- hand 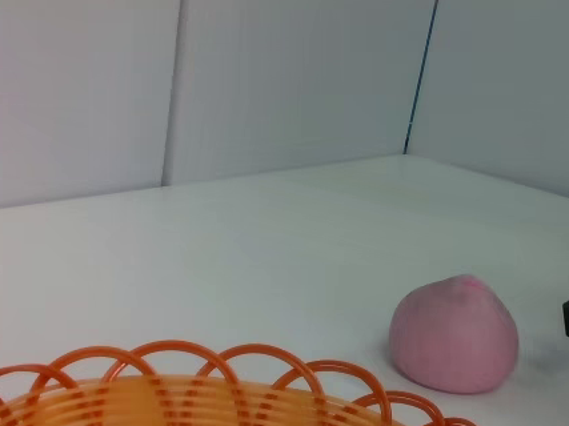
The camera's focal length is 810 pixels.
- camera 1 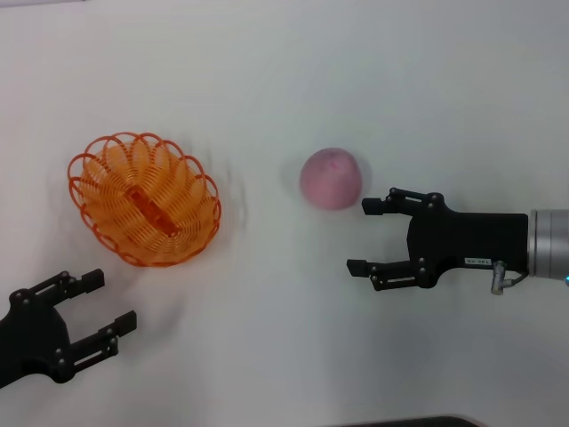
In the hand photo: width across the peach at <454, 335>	6.2 centimeters
